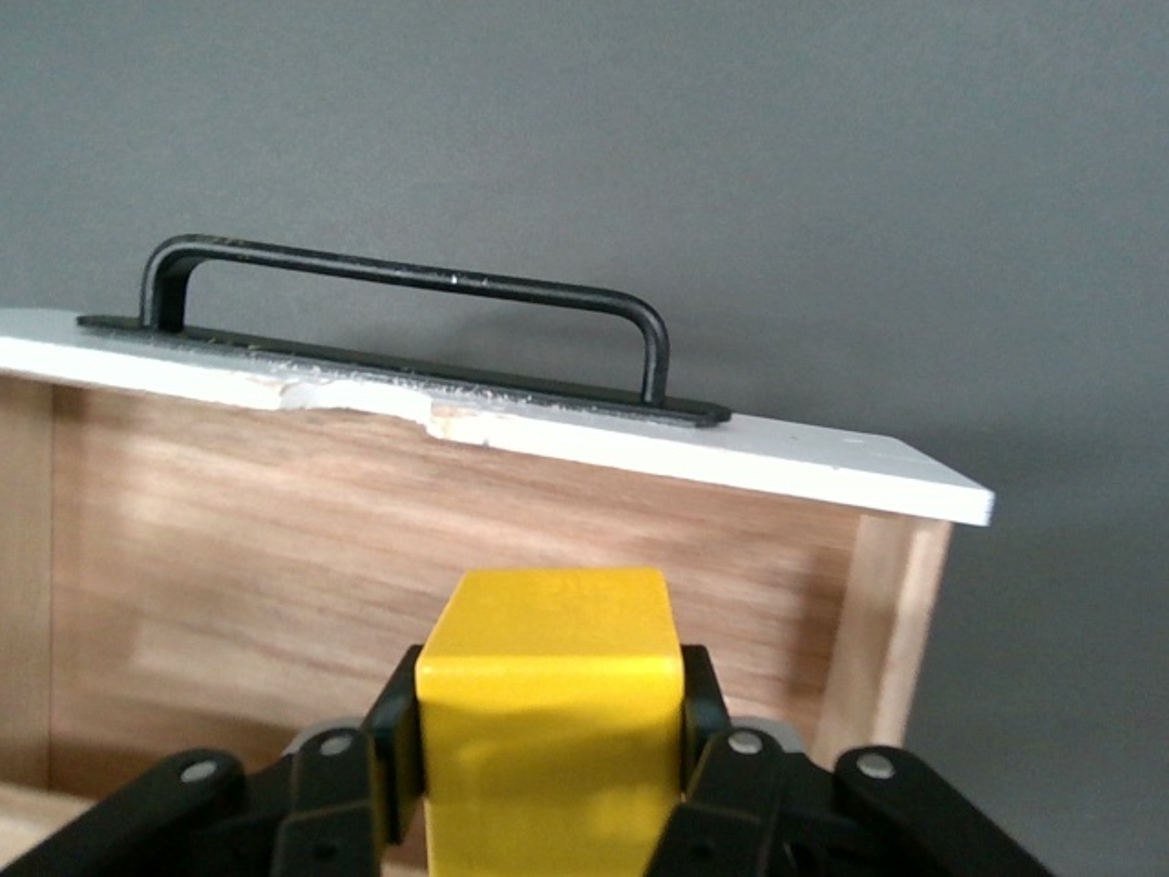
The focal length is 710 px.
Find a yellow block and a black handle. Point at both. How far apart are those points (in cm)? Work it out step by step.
Yellow block: at (550, 667), depth: about 12.8 cm
Black handle: at (172, 264), depth: about 21.5 cm
Offset across the image: about 15.4 cm
Depth offset = 21.5 - 12.8 = 8.7 cm
Straight-line distance = sqrt(offset across the image^2 + depth offset^2) = sqrt(15.4^2 + 8.7^2) = 17.7 cm
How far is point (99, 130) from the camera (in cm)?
36.2
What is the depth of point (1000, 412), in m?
0.345
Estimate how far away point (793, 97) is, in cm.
32.6
